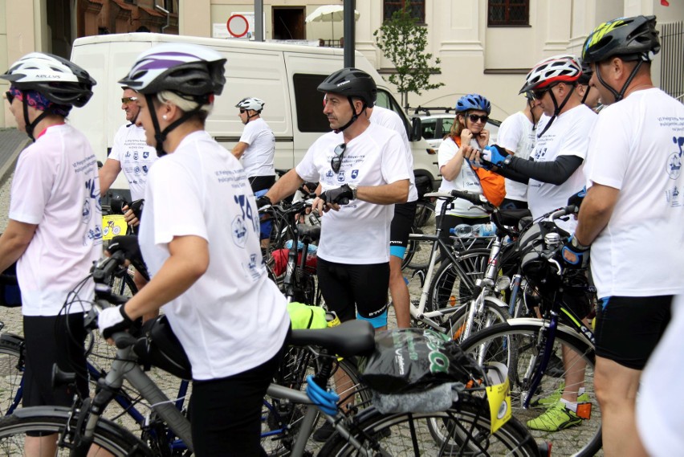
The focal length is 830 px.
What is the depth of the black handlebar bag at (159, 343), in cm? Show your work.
Opposite edges: (157, 316), (189, 380)
Actual size ~ 23.4 cm
Apparent size = sqrt((189 - 157)**2 + (380 - 316)**2) = 72 px
Distance = focal length * actual size / apparent size = 830 * 23.4 / 72 = 269.8 cm
